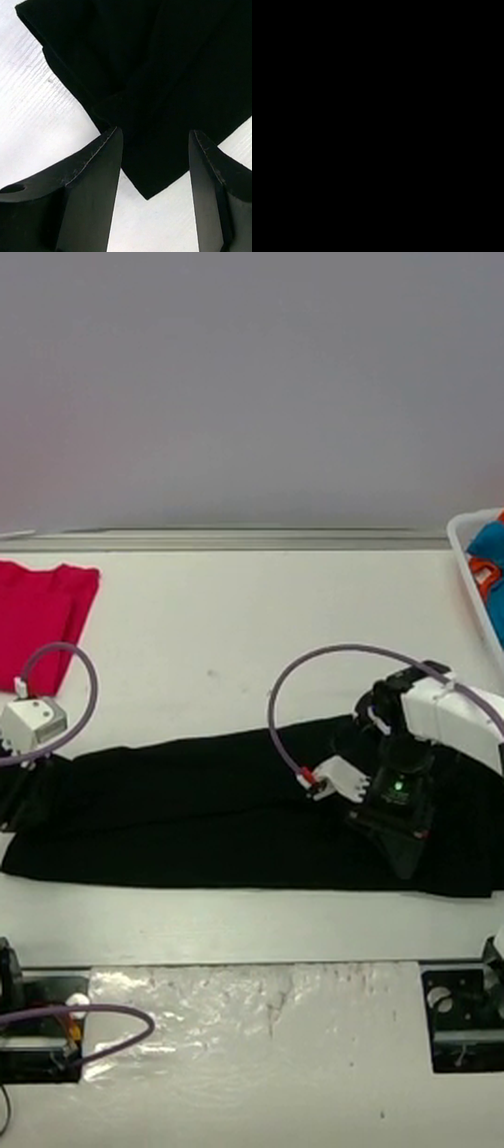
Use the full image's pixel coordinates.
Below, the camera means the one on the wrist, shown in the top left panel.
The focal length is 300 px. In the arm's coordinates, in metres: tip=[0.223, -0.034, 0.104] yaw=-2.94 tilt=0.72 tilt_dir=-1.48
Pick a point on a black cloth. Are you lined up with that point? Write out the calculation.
Black cloth: at (215, 7)
Going straight down, the gripper lands at: (149, 106)
Offset right in the picture ≈ 0.049 m
Offset up in the picture ≈ 0.076 m
Picture right, in the arm's axes = (cos(yaw), sin(yaw)) = (cos(-2.94), sin(-2.94)) = (-0.980, -0.200)
Picture up, in the arm's axes = (-sin(yaw), cos(yaw)) = (0.200, -0.980)
Move = offset right · picture right + offset up · picture up = 0.049 · (-0.980, -0.200) + 0.076 · (0.200, -0.980) = (-0.033, -0.084) m
New position = tip + move = (0.223, -0.034) + (-0.033, -0.084) = (0.190, -0.118) m
Length of the move = √((-0.033)² + (-0.084)²) = 0.090 m
Lined up (within 0.02 m)? 0.090 ≥ 0.02, so no
